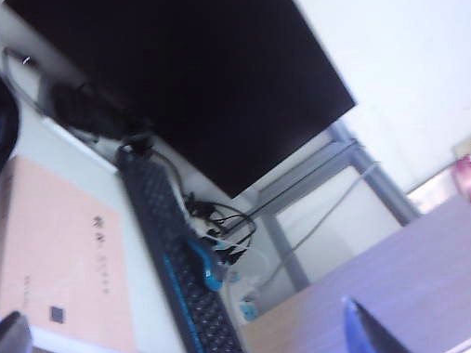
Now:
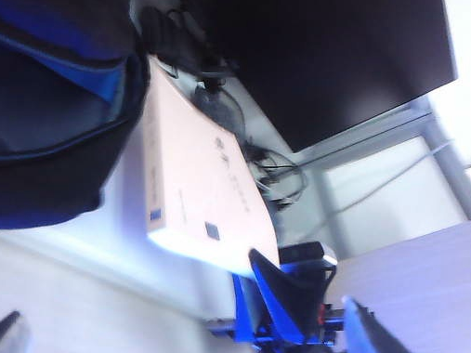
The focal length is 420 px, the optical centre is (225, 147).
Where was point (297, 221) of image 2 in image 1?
[252, 266]
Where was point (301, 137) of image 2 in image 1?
[233, 182]
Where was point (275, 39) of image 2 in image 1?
[180, 93]
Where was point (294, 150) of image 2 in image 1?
[232, 199]
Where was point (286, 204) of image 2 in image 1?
[239, 253]
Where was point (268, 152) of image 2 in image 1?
[213, 206]
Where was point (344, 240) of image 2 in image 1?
[301, 277]
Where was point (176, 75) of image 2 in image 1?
[98, 140]
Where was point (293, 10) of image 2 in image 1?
[187, 65]
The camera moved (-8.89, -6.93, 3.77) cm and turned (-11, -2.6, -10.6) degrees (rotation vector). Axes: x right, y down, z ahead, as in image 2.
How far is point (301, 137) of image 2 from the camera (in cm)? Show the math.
In image 1: (233, 182)
Lens distortion: small
Corrected for the turn = (233, 182) rotated by (11, 2.6, 10.6) degrees = (253, 104)
Parallax in x = 253 - 301 = -48 px
Pixels from centre = 253 - 225 = 28 px
Depth = (focal length * move right - pixels from centre * move ahead) / parallax = (420 * (-8.89) - 28 * 3.77) / (-48) = (-3733.8 - 105.56) / (-48) = -3839.36 / (-48) = 80.0 cm
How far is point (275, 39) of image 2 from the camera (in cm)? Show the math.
In image 1: (180, 93)
Lens distortion: small
Corrected for the turn = (180, 93) rotated by (11, 2.6, 10.6) degrees = (216, 3)
Parallax in x = 216 - 275 = -59 px
Pixels from centre = 216 - 225 = -9 px
Depth = (focal length * move right - pixels from centre * move ahead) / parallax = (420 * (-8.89) - (-9) * 3.77) / (-59) = (-3733.8 - (-33.93)) / (-59) = -3699.87 / (-59) = 62.7 cm
